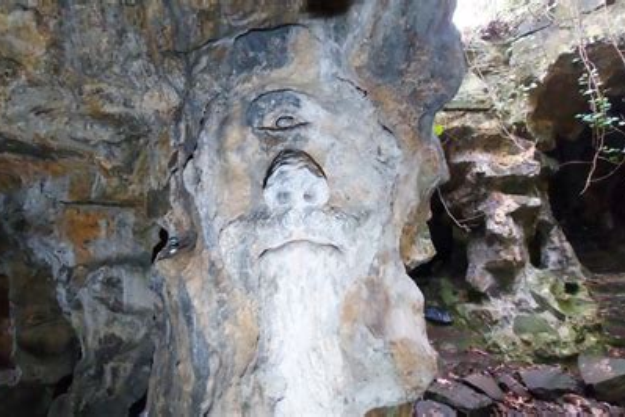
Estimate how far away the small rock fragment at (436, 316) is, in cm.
556.4
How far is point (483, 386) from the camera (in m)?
4.406
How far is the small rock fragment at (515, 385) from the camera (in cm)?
446.9
